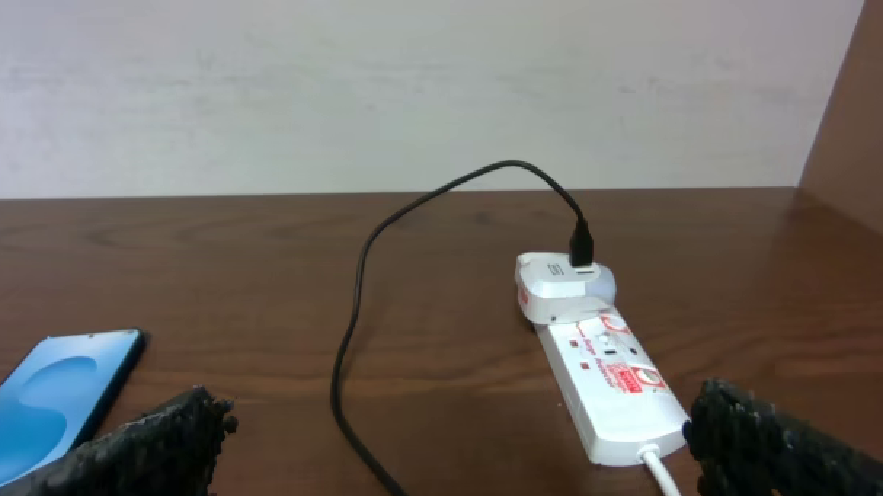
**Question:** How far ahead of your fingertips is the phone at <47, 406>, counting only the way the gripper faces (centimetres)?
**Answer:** ~15.5 cm.

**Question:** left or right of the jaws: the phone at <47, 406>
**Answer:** Left.

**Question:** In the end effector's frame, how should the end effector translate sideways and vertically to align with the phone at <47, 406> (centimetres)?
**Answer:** Left by 25.1 cm, down by 13.4 cm.

